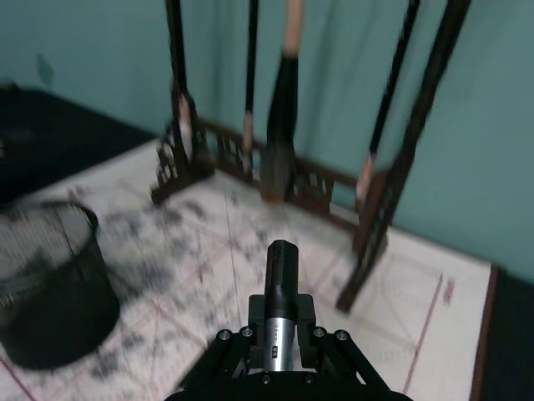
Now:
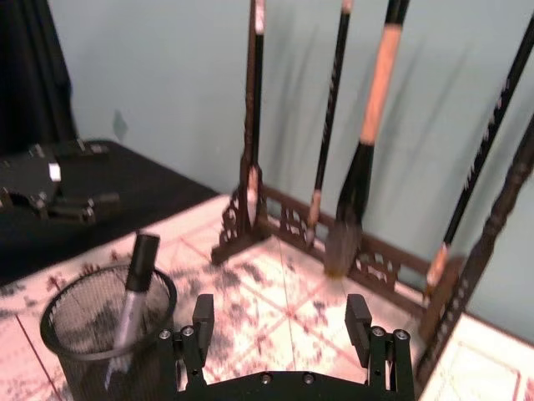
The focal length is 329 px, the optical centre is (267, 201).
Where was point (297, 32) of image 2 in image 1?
out of view
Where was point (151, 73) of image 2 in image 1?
out of view
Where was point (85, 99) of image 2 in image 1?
out of view
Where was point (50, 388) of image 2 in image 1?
out of view
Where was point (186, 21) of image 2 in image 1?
out of view
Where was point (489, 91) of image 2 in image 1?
out of view
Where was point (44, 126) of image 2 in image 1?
out of view
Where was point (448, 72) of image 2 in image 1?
out of view
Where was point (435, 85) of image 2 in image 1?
out of view
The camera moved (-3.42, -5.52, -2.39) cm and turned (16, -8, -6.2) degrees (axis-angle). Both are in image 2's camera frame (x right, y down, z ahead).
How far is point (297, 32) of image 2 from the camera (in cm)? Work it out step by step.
In image 1: out of view, so can't triangulate
Estimated depth: about 42.7 cm
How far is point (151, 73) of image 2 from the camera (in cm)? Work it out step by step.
In image 1: out of view, so can't triangulate
Estimated depth: about 65.9 cm
